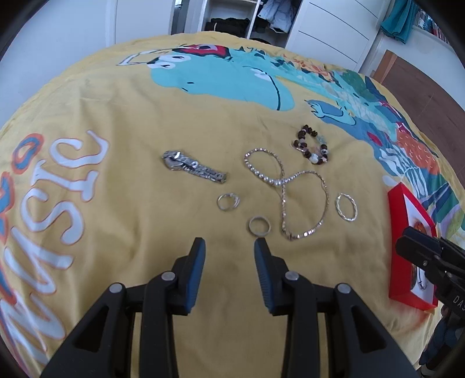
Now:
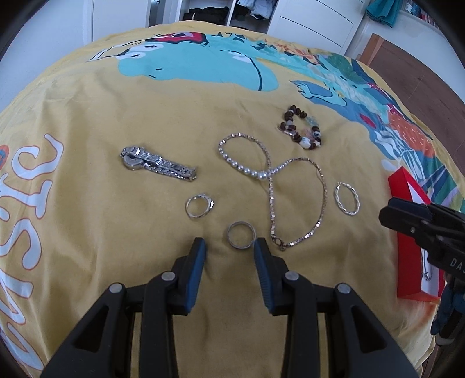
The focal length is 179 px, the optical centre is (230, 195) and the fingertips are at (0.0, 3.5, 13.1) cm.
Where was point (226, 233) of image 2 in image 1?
[247, 224]
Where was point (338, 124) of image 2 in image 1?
[345, 142]
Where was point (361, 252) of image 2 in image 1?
[356, 252]
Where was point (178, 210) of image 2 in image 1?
[211, 204]
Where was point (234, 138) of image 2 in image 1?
[256, 152]
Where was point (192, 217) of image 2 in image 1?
[222, 210]
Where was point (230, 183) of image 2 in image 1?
[253, 187]
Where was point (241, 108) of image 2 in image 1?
[262, 126]
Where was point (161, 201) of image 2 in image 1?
[197, 196]
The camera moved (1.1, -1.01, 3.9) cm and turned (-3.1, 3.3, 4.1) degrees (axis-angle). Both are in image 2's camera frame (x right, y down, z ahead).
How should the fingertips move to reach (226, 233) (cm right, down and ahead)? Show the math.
Same point in image 1: (247, 224)
Lens distortion: small
Without the rotation = (247, 224) rotated by (3.1, -3.3, -4.1) degrees = (238, 213)
Parallax in y = 213 - 233 = -20 px
Pixels from centre = 213 - 195 = 18 px
Depth = (focal length * move down - pixels from centre * move ahead) / parallax = (179 * (-1.01) - 18 * 3.9) / (-20) = (-180.79 - 70.2) / (-20) = -250.99 / (-20) = 12.5 cm
Right of the camera = (x - centre x) * depth / focal length = (226 - 230) * 12.5 / 179 = -0.3 cm
Down from the camera = (y - centre y) * depth / focal length = (233 - 195) * 12.5 / 179 = 2.7 cm
Offset = (right, down, depth) - fingertips = (-0.3, 2.7, 12.5) - (0.0, 3.5, 13.1) = (-0.3, -0.8, -0.6) cm
Between the fingers? yes
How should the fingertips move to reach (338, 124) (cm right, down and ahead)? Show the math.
Same point in image 1: (345, 142)
Lens distortion: too large to triangulate
Estimated depth: about 24.6 cm
Right of the camera: about 18.5 cm
Down from the camera: about -12.2 cm
Offset = (right, down, depth) - fingertips = (18.5, -12.2, 24.6) - (0.0, 3.5, 13.1) = (18.5, -15.7, 11.5) cm
Between the fingers? no
